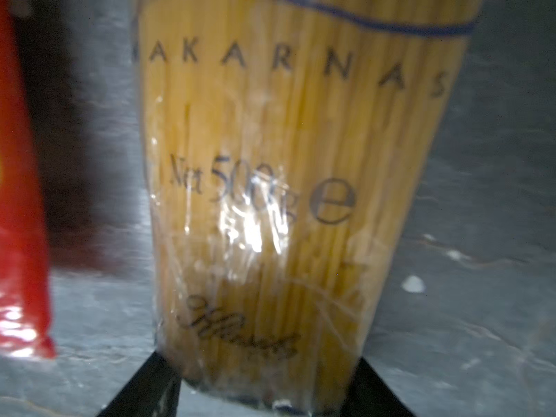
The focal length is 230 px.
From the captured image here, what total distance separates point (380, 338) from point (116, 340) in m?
0.118

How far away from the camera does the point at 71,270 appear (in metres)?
0.091

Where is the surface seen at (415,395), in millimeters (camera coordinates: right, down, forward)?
(61, 79, 111)

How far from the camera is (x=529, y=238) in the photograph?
0.292 feet

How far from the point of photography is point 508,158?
0.081 metres

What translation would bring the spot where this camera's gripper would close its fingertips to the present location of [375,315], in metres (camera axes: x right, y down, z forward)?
(0.049, -0.010, 0.005)

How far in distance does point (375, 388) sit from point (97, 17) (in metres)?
0.128

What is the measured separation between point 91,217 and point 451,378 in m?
0.162

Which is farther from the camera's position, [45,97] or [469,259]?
[469,259]

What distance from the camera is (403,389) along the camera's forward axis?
0.360 feet

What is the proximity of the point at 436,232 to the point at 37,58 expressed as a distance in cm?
14.4

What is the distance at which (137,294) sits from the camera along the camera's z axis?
3.74 inches

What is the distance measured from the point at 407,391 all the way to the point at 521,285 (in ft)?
0.202

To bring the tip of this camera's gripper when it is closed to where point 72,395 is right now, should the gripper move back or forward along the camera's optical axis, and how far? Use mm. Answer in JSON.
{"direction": "forward", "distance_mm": 19}

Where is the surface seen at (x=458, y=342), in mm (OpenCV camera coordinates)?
(73, 51, 102)

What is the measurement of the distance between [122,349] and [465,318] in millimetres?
149

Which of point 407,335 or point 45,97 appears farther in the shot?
point 407,335

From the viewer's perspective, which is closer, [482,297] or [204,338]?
[204,338]

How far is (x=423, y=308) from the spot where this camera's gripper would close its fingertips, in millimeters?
68

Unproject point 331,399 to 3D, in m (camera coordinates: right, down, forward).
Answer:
(0.015, 0.052, 0.070)

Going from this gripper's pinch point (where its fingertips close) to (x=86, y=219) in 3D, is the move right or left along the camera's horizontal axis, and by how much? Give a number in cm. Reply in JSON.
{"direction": "left", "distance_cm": 6.5}

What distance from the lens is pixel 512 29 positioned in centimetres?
7.1

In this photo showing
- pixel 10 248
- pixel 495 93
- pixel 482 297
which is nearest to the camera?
pixel 10 248

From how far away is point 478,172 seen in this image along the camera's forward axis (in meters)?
0.082

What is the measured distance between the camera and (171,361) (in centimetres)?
6.9

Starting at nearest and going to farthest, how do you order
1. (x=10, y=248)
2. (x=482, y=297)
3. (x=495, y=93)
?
(x=10, y=248) → (x=495, y=93) → (x=482, y=297)

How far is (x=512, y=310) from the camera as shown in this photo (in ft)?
0.320
